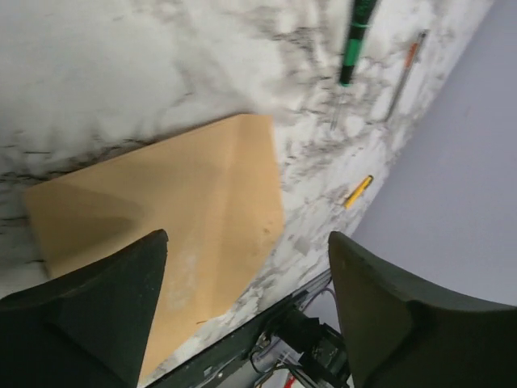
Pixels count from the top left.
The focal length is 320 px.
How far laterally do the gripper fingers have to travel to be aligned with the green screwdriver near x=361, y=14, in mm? right 75 mm
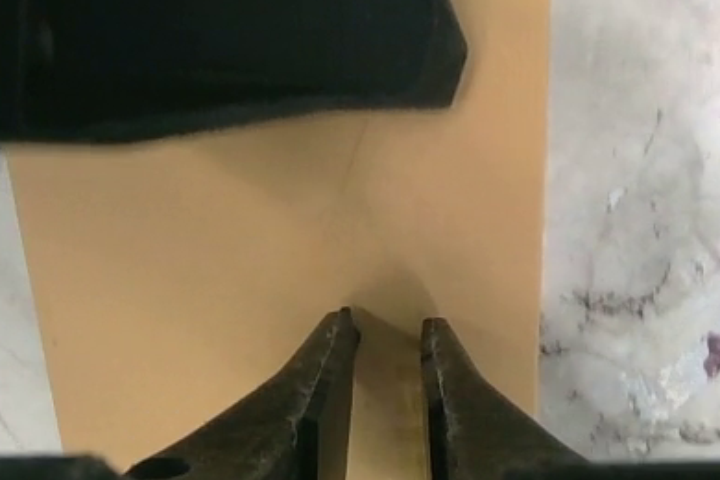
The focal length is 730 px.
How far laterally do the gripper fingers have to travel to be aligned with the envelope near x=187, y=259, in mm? left 43 mm
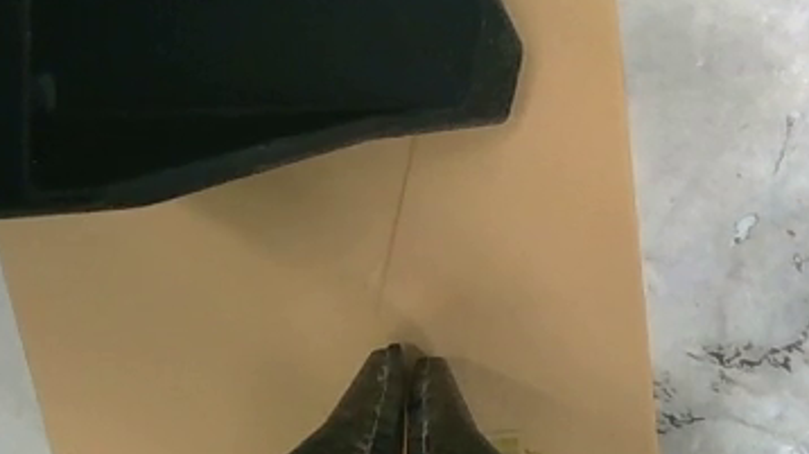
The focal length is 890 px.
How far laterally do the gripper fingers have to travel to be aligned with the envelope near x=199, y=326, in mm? left 38 mm
